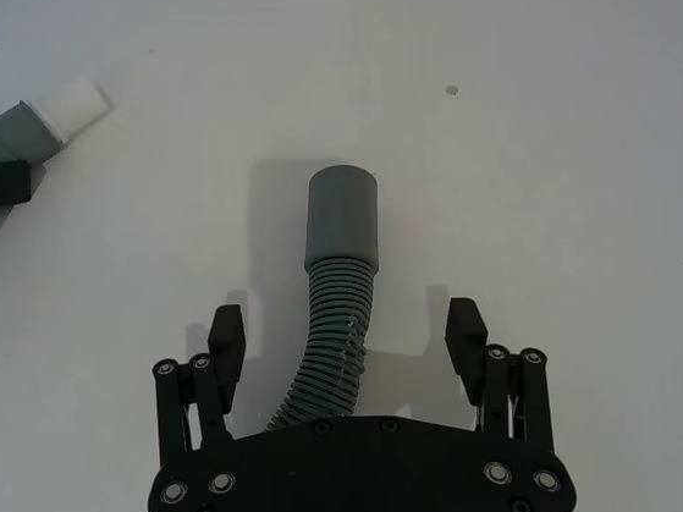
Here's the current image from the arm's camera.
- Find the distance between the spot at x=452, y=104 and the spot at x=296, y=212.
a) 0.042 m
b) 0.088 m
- b) 0.088 m
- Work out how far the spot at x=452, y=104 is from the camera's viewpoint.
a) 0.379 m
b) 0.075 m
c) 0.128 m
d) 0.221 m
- d) 0.221 m
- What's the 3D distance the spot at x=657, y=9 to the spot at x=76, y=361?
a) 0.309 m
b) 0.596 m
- a) 0.309 m
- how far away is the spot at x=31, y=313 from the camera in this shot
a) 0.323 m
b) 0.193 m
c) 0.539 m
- b) 0.193 m
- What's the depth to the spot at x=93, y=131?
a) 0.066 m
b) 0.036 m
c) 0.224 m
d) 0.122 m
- c) 0.224 m
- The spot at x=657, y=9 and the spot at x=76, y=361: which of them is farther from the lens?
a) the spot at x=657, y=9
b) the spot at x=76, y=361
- a) the spot at x=657, y=9
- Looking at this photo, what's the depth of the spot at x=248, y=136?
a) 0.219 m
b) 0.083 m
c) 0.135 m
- a) 0.219 m
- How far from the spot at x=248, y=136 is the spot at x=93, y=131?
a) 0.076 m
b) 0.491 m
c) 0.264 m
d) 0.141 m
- a) 0.076 m
